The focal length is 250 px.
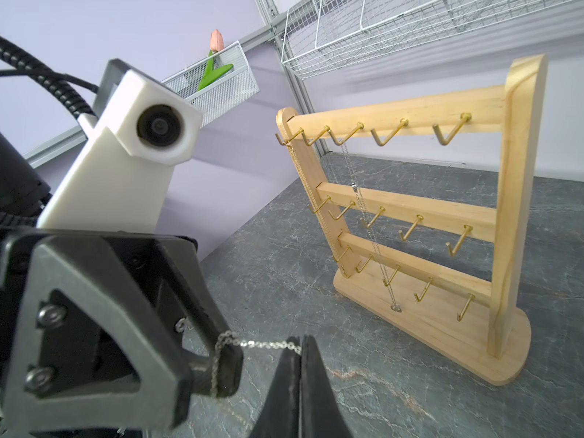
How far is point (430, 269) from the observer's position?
0.27m

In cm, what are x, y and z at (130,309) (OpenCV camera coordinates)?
(-5.2, 2.7, 8.2)

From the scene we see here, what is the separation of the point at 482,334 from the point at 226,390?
1.030ft

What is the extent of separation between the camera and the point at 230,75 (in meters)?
0.52

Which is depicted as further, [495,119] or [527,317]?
[527,317]

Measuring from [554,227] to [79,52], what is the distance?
2.898 ft

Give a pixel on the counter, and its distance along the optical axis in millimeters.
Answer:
[570, 227], 326 millimeters

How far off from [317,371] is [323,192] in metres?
0.25

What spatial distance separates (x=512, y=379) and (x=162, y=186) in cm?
35.8

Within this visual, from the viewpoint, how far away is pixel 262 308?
47.2 cm

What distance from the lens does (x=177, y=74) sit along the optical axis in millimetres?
572

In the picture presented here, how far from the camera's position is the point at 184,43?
1.944 ft

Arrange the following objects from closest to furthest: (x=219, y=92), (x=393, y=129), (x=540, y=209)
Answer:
1. (x=393, y=129)
2. (x=540, y=209)
3. (x=219, y=92)

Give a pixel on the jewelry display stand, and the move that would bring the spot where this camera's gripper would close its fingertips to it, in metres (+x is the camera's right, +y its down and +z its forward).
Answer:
[419,211], offset (0.116, -0.055, 0.129)

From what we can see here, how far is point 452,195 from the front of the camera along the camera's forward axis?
460 mm

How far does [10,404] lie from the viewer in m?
0.07

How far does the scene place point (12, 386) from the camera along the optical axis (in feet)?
0.25

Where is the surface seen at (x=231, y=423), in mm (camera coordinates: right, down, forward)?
(-83, 263, 347)

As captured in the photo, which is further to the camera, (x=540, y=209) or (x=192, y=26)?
(x=192, y=26)
